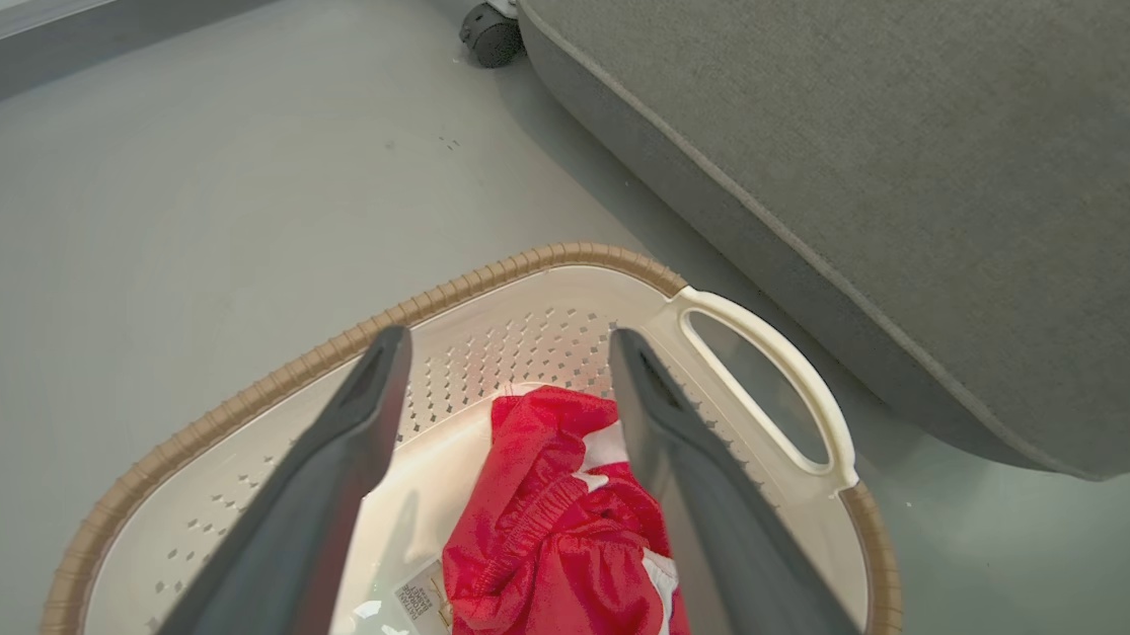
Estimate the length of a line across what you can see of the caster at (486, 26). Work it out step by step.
Actual size ≈ 6.4 cm
Edge pixels: (477, 5), (505, 65)
Size in the image = √((505 - 477)² + (65 - 5)²) = 66 px
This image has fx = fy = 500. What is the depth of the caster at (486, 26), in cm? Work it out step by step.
Depth = focal length · actual size / size in the image = 500 · 6.4 / 66 = 48.5 cm
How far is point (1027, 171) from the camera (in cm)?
22.0
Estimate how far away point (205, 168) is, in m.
0.44
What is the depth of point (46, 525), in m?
0.29
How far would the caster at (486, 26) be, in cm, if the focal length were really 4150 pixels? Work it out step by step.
Depth = focal length · actual size / size in the image = 4150 · 6.4 / 66 = 402.4 cm
